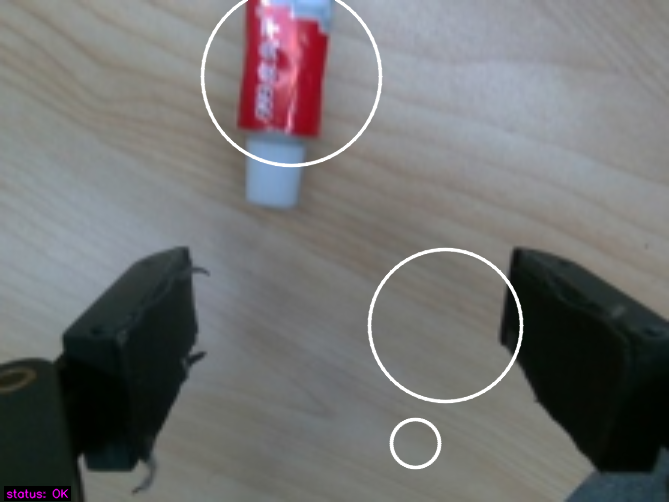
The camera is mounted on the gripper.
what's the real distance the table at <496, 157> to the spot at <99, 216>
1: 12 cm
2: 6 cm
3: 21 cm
1

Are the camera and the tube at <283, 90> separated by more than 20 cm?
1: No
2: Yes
1

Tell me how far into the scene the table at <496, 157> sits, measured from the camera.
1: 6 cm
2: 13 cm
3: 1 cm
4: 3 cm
2

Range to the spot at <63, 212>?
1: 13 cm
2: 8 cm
1

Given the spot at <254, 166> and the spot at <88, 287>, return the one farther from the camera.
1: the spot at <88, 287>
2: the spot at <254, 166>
1

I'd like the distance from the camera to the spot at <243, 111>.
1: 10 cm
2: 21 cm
1

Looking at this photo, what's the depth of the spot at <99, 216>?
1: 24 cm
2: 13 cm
2

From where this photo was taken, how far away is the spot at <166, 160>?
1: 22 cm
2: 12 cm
2

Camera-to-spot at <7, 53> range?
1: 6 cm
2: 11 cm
2

